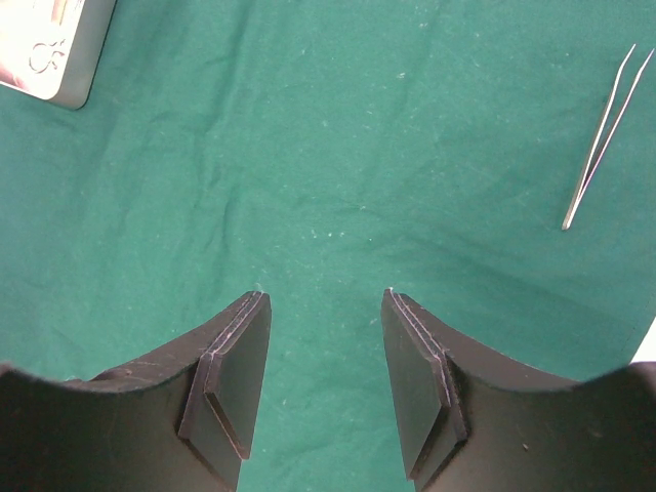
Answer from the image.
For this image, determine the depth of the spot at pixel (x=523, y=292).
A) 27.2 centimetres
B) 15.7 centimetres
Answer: A)
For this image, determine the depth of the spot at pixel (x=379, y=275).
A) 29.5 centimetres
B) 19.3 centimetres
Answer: A)
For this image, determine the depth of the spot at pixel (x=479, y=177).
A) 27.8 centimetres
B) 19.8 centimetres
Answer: A)
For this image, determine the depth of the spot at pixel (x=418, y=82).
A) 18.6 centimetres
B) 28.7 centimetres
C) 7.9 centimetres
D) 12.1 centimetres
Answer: B)
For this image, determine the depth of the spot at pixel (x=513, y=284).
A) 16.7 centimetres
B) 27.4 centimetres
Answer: B)
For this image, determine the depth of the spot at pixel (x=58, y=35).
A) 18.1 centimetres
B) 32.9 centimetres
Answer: B)
